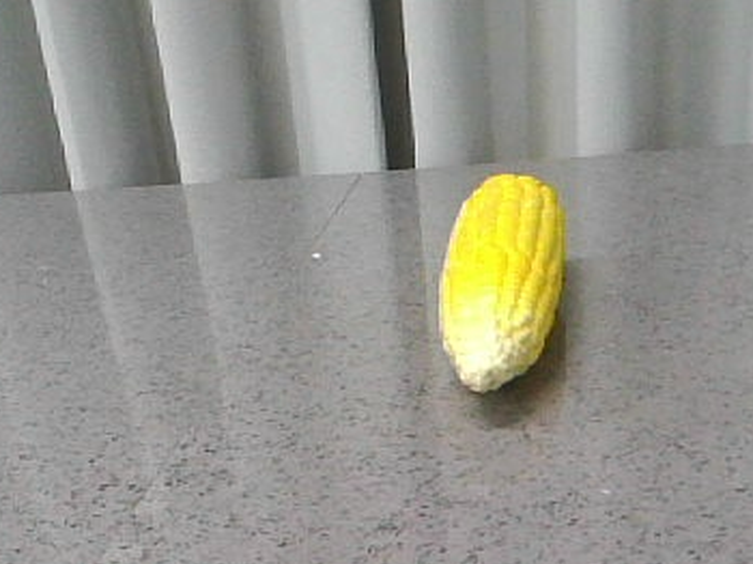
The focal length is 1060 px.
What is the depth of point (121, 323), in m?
0.509
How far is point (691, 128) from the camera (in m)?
0.738
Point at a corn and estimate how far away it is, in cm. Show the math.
Pixel: (502, 270)
Edge pixels: (445, 274), (559, 293)
Size in pixels = √((559 − 445)² + (293 − 274)²) = 116 px
Real size ≈ 4.5 cm
Distance from the camera = focal length × real size / size in pixels = 1060 × 4.5 / 116 = 41.1 cm
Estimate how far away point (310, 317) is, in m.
0.494
